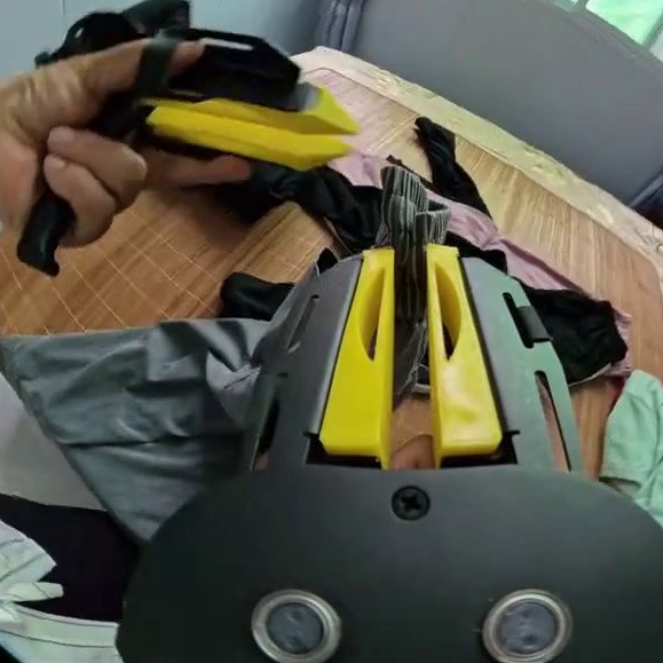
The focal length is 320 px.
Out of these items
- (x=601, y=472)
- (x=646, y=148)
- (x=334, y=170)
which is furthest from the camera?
(x=646, y=148)

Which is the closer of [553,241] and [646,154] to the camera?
[553,241]

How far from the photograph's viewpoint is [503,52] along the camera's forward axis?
133.9 cm

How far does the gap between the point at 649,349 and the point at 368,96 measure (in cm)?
153.9

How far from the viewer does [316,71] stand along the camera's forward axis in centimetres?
116.3

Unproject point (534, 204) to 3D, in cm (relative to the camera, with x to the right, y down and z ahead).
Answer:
(76.9, -47.0, 98.8)

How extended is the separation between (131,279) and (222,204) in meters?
0.30

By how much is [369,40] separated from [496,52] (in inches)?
38.80

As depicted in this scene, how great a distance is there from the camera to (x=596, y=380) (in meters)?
0.69

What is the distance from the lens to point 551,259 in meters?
0.87

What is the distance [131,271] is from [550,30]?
8.219 ft

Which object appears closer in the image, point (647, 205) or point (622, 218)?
point (622, 218)

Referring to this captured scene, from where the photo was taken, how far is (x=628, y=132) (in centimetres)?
123.1

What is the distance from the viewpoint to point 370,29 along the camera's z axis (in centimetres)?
167.3

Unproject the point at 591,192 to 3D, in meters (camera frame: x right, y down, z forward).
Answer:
(1.281, -0.651, 1.129)

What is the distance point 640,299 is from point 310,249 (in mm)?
1256

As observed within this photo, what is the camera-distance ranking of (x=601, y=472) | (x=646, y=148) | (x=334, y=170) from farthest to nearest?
(x=646, y=148) → (x=334, y=170) → (x=601, y=472)

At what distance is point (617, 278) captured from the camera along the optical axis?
0.89m

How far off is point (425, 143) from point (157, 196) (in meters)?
0.95

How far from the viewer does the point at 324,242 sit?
2.556ft

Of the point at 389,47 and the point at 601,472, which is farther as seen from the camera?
the point at 389,47

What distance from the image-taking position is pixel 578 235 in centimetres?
95.5

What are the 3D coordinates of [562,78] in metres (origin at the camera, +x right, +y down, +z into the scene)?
(1.443, -1.613, 1.250)
